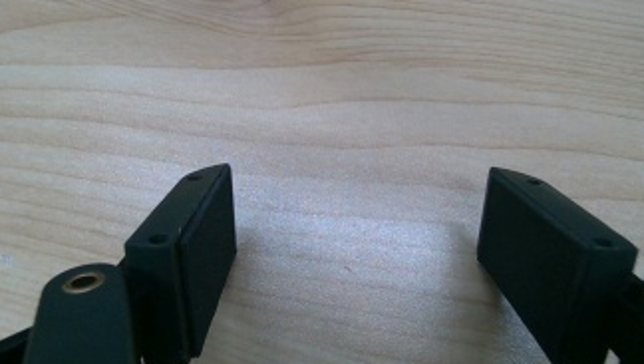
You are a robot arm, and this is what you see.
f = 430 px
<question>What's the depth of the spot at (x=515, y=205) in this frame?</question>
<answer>8.0 cm</answer>
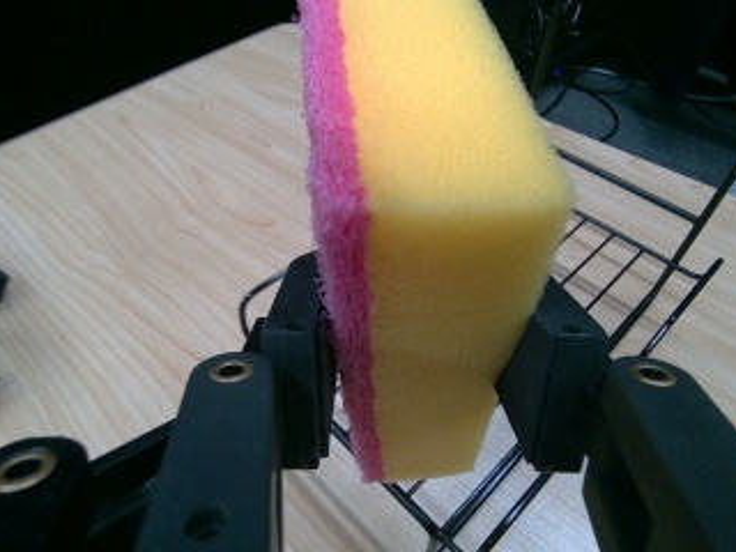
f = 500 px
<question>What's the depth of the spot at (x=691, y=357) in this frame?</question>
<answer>26.5 cm</answer>
